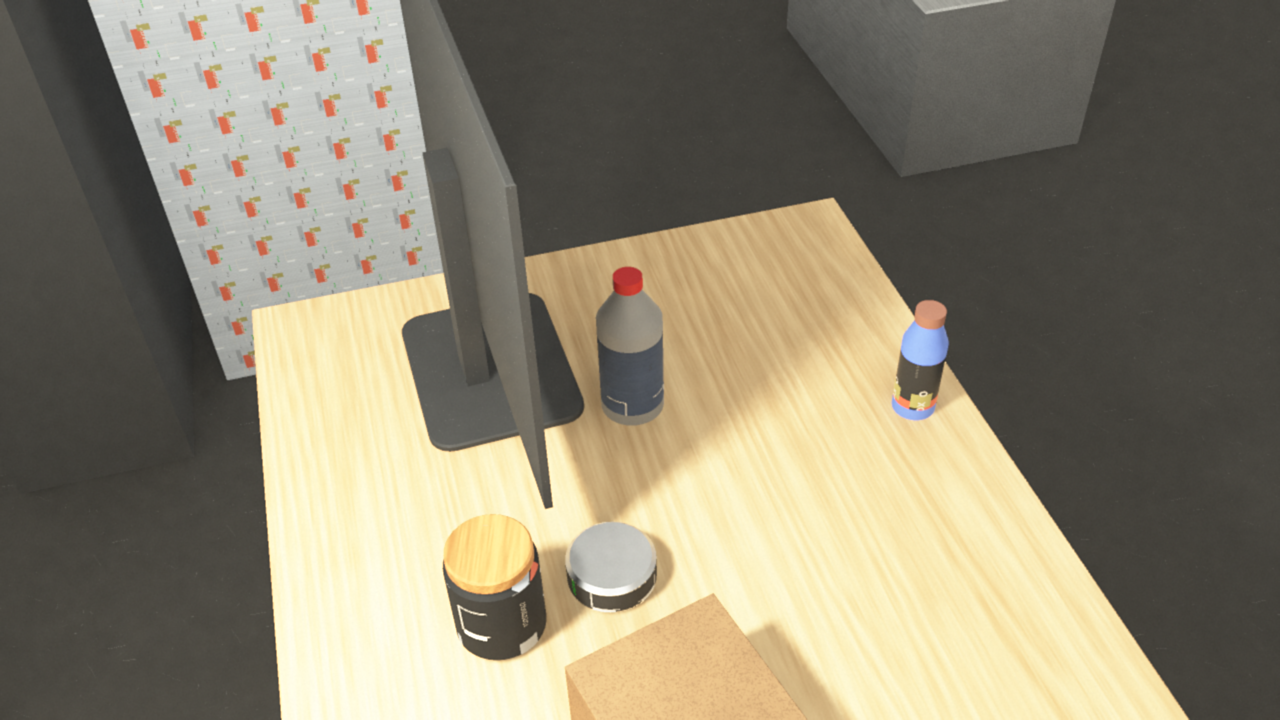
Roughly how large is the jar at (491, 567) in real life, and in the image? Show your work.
True size ≈ 13.2 cm
Opposite edges: (481, 515), (509, 658)
Size in pixels = √((509 - 481)² + (658 - 515)²) = 146 px
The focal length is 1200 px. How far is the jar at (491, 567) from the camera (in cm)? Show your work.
Depth = focal length × true size / size in pixels = 1200 × 13.2 / 146 = 108.5 cm
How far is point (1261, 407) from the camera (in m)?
2.133
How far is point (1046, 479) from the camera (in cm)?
202.5
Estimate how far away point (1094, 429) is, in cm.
210.4
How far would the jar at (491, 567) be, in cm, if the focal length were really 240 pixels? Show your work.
Depth = focal length × true size / size in pixels = 240 × 13.2 / 146 = 21.7 cm
